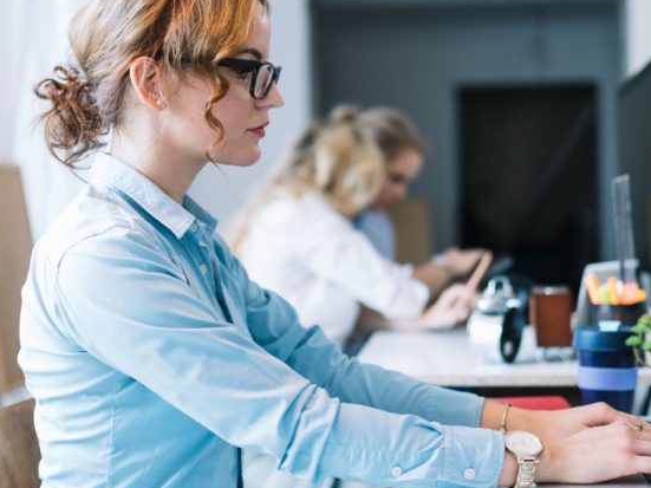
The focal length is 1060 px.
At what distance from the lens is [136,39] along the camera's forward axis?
1290mm

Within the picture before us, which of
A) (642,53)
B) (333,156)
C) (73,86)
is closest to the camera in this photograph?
(73,86)

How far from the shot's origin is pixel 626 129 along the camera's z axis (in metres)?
2.53

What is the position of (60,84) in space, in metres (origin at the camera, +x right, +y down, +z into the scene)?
(-0.35, -0.21, 1.41)

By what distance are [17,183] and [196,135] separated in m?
1.86

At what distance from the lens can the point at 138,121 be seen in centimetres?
133

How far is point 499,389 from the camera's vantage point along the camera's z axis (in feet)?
7.08

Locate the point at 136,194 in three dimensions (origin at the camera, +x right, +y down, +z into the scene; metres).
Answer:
(-0.23, -0.06, 1.31)

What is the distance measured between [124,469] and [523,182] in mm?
7456

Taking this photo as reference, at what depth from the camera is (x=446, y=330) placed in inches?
120

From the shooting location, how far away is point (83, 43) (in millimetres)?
1364

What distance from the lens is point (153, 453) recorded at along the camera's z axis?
1.23 m

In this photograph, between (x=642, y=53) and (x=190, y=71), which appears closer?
(x=190, y=71)

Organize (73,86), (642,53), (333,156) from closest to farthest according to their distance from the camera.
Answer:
(73,86) < (333,156) < (642,53)

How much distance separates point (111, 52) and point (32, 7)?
2.12 metres

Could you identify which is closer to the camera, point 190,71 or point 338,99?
point 190,71

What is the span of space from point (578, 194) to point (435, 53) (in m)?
1.62

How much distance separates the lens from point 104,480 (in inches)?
48.6

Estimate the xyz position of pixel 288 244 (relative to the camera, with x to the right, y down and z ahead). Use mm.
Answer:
(-107, 0, 3099)

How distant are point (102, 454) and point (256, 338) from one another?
0.38 meters

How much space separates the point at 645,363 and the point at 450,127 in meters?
6.51

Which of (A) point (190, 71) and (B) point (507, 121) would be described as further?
(B) point (507, 121)

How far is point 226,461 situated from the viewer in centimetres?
130
